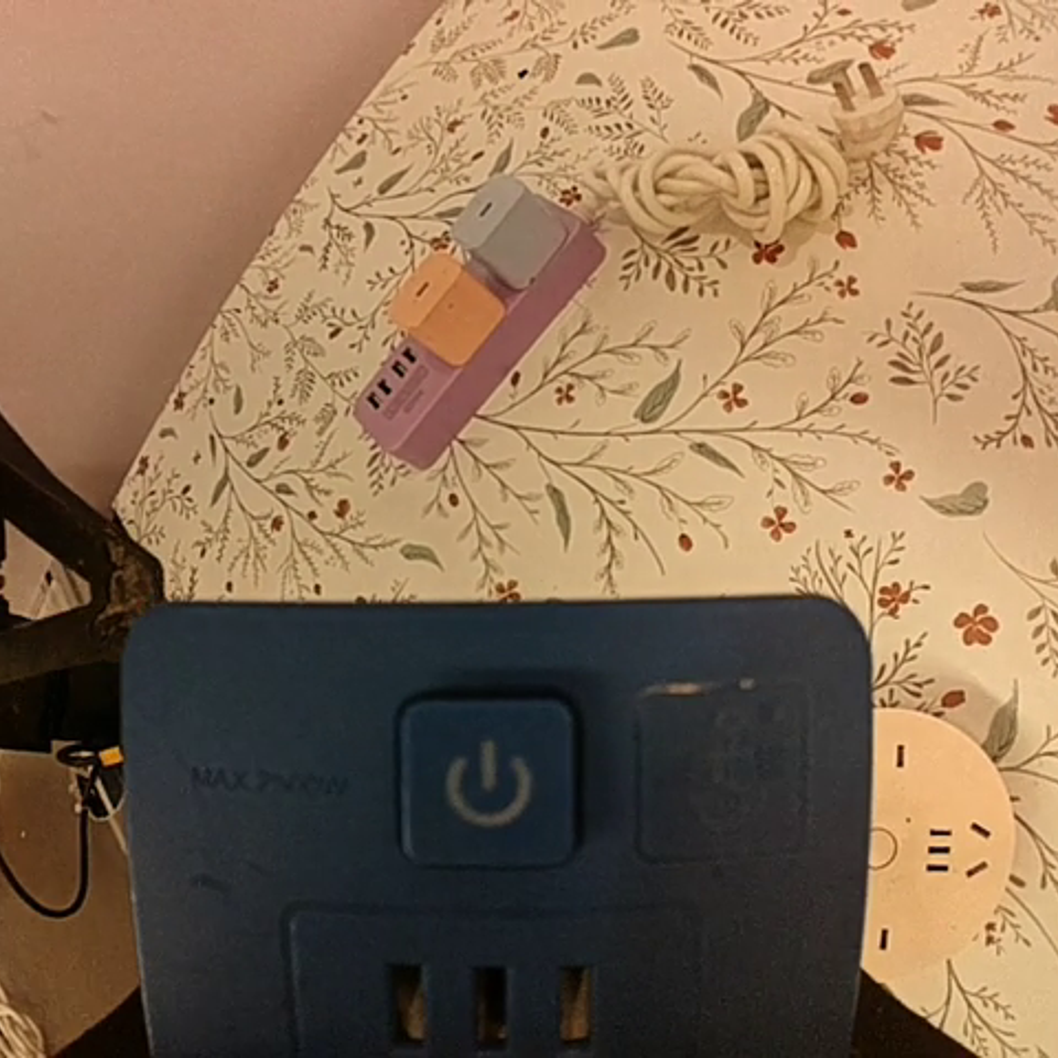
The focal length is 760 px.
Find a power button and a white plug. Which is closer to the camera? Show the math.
Power button: at (486, 765), depth ≈ 5.0 cm
White plug: at (869, 122), depth ≈ 27.2 cm
Depths: 5.0 < 27.2
Closer to the camera: power button
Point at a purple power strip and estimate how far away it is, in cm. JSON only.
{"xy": [417, 402], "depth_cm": 38.3}
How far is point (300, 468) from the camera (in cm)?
46.8
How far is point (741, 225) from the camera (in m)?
0.322
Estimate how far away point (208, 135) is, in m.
0.532
